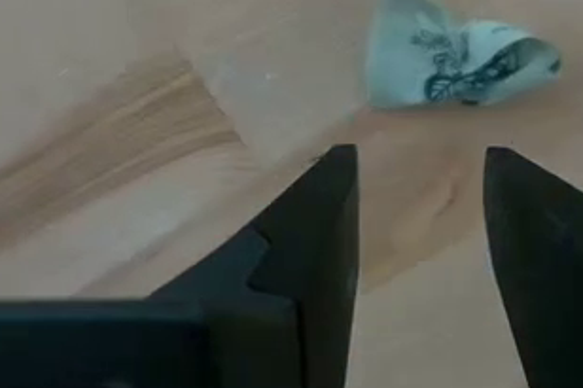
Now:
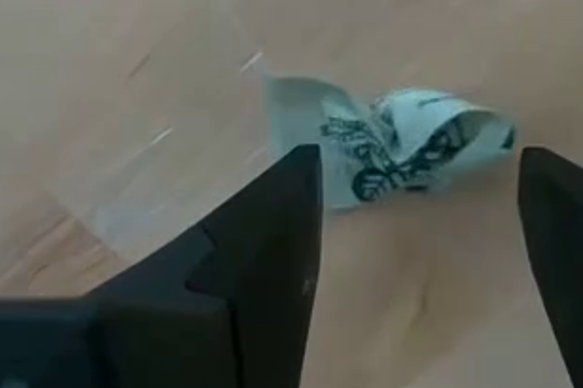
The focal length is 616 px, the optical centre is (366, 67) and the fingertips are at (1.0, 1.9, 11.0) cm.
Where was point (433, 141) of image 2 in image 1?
[496, 60]
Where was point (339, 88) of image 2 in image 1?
[435, 5]
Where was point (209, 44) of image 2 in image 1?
out of view
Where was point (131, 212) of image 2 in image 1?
[243, 77]
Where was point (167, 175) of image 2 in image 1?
[280, 51]
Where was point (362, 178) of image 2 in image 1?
[433, 81]
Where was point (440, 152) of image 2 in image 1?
[498, 71]
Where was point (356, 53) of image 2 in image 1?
out of view
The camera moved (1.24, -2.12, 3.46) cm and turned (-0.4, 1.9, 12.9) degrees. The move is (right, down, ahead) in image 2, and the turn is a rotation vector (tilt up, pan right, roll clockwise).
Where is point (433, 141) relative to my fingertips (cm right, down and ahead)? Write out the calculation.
In image 1: (496, 60)
Lens distortion: small
With the camera's turn undone = (496, 60) rotated by (0.4, -1.9, -12.9) degrees = (470, 29)
Shift in y = 29 - 141 = -112 px
Pixels from centre = 29 - 67 = -38 px
Depth = (focal length * move down - pixels from centre * move ahead) / shift = (616 * (-2.12) - (-38) * 3.46) / (-112) = (-1305.92 - (-131.48)) / (-112) = -1174.44 / (-112) = 10.5 cm
Right of the camera = (x - centre x) * depth / focal length = (433 - 366) * 10.5 / 616 = 1.1 cm
Down from the camera = (y - centre y) * depth / focal length = (141 - 67) * 10.5 / 616 = 1.3 cm
Offset = (right, down, depth) - fingertips = (1.1, 1.3, 10.5) - (1.0, 1.9, 11.0) = (0.1, -0.6, -0.5) cm
Between the fingers? yes
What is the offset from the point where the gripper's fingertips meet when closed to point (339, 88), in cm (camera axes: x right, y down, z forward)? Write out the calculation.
In image 1: (435, 5)
Lens distortion: small
With the camera's turn undone = (435, 5) rotated by (0.4, -1.9, -12.9) degrees = (399, -11)
Shift in y = -11 - 88 = -99 px
Pixels from centre = -11 - 67 = -78 px
Depth = (focal length * move down - pixels from centre * move ahead) / shift = (616 * (-2.12) - (-78) * 3.46) / (-99) = (-1305.92 - (-269.88)) / (-99) = -1036.04 / (-99) = 10.5 cm
Right of the camera = (x - centre x) * depth / focal length = (339 - 366) * 10.5 / 616 = -0.5 cm
Down from the camera = (y - centre y) * depth / focal length = (88 - 67) * 10.5 / 616 = 0.4 cm
Offset = (right, down, depth) - fingertips = (-0.5, 0.4, 10.5) - (1.0, 1.9, 11.0) = (-1.5, -1.5, -0.5) cm
Between the fingers? maybe
